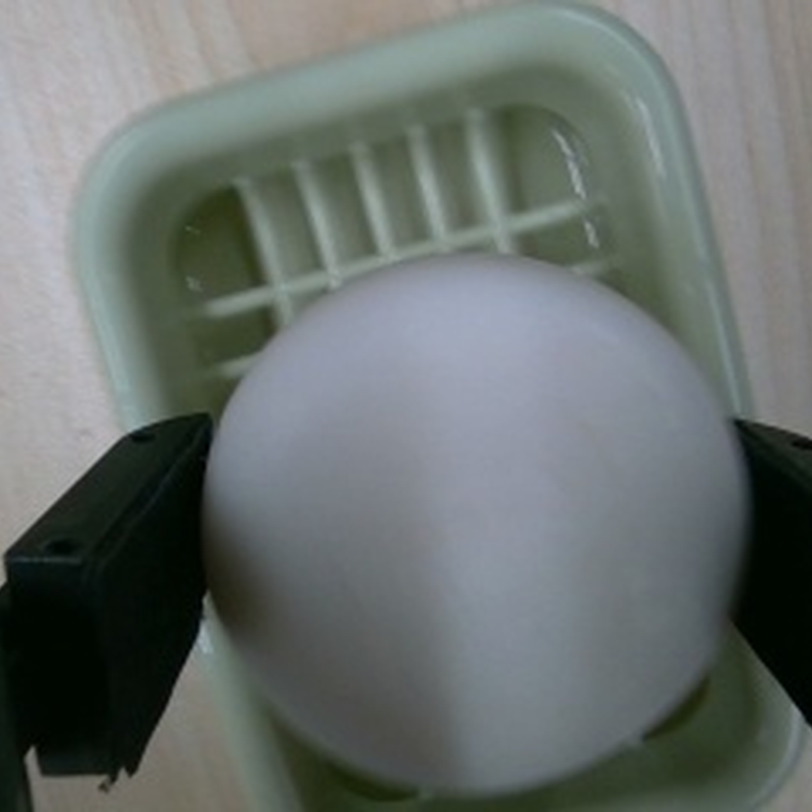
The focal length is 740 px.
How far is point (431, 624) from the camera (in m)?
0.066
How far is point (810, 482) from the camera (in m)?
0.075
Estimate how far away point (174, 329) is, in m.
0.107
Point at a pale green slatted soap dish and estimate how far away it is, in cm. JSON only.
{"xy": [482, 137], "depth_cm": 11.7}
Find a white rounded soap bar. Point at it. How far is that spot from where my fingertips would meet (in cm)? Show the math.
Where the fingertips would meet: at (446, 448), depth ≈ 11.2 cm
White rounded soap bar: at (475, 482), depth ≈ 6.5 cm
Ahead = object depth - fingertip depth = 6.5 - 11.2 = -4.7 cm
Right of the fingertips ≈ -0.1 cm
Down from the fingertips ≈ 0.0 cm
Straight-line distance = √(ahead² + right² + down²) = √((-4.7)² + (-0.1)² + 0.0²) = 4.7 cm
